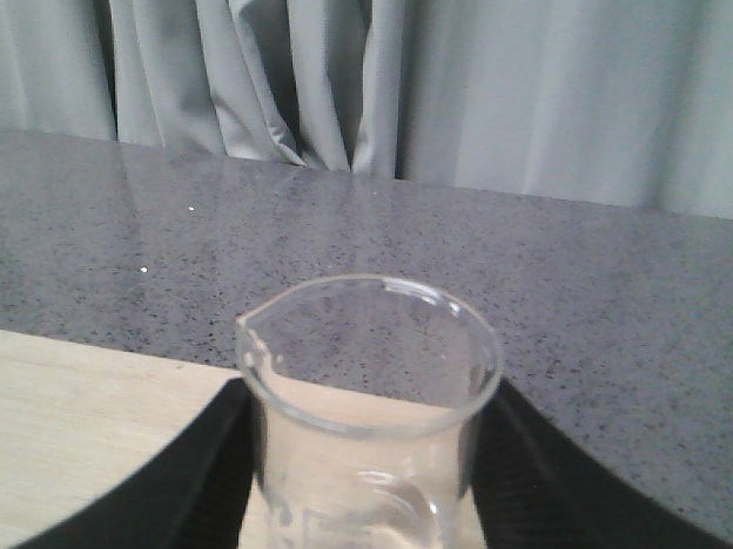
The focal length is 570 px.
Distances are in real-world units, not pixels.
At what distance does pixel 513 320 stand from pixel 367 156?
25.6cm

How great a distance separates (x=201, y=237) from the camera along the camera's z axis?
14.97 inches

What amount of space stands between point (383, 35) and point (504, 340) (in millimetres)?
289

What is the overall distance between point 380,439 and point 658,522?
0.036 meters

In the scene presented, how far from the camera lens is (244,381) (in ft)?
0.363

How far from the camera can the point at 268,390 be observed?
0.342 ft

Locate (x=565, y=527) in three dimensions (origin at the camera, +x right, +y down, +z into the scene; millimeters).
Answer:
(25, 31, 72)

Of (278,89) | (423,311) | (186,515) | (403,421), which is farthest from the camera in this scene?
(278,89)

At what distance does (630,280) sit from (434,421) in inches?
11.94

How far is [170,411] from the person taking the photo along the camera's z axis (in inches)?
7.90

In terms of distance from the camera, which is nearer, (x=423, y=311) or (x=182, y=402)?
(x=423, y=311)

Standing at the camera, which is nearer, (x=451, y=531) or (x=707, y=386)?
(x=451, y=531)

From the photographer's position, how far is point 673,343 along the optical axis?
0.288 m

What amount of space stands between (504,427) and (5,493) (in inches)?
5.90

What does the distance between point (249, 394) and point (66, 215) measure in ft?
1.170

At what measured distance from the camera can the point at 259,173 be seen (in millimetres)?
510

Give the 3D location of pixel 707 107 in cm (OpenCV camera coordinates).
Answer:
(26.3, -12.9, 44.3)

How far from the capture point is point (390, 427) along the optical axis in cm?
8.3

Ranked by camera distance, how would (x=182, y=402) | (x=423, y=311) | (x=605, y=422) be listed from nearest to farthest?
(x=423, y=311)
(x=182, y=402)
(x=605, y=422)

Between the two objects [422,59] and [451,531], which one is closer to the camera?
[451,531]

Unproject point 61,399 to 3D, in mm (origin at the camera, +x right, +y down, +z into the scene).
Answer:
(-106, 44, 204)

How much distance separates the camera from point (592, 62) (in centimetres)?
43.1

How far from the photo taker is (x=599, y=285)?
0.341 m
